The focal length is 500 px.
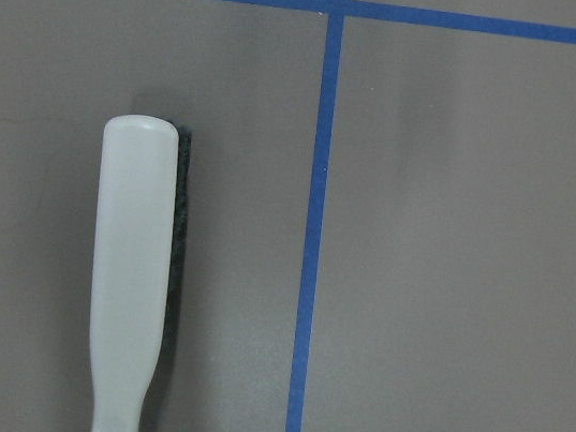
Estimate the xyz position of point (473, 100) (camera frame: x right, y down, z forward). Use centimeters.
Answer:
(12.0, -7.5, 31.4)

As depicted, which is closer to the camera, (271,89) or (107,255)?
(107,255)

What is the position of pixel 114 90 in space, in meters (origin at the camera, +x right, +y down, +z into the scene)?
(-0.107, -0.078, 0.308)

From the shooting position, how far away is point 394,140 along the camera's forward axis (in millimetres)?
315

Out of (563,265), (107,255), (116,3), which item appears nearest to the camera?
(107,255)

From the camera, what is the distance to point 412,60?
0.310 m

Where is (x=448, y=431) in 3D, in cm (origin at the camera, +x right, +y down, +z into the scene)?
(10.8, 14.5, 33.3)

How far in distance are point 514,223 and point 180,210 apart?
0.216 m

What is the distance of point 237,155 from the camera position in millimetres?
313

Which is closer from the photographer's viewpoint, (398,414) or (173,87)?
(173,87)

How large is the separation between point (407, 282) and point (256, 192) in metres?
0.114

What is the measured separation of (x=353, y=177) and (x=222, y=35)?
121mm

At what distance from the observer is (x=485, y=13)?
0.309m

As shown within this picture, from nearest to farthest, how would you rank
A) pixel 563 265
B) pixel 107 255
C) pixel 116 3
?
pixel 107 255 → pixel 116 3 → pixel 563 265

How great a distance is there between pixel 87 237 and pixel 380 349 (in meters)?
0.201

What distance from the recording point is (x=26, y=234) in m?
0.315

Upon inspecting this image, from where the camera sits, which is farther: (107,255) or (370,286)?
(370,286)

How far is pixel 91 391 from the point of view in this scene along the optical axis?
32.5 cm

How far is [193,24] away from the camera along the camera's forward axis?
0.306 meters

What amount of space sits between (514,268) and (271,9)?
23.0 cm

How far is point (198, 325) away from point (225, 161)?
4.18 inches

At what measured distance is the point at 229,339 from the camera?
0.324 metres

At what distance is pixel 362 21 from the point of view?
0.308 metres
